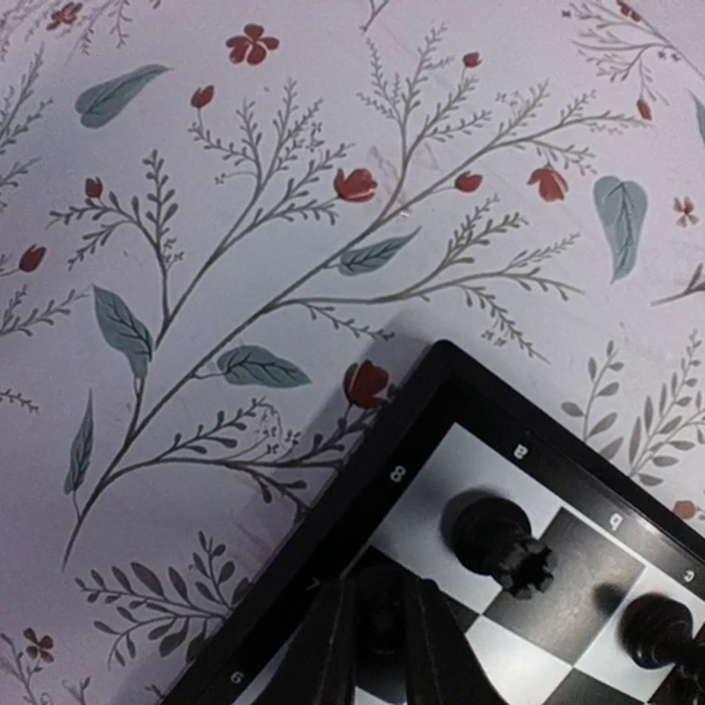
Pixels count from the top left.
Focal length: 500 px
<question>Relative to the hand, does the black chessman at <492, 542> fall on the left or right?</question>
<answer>right</answer>
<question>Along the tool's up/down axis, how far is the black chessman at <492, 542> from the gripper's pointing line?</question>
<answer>up 0.6in</answer>
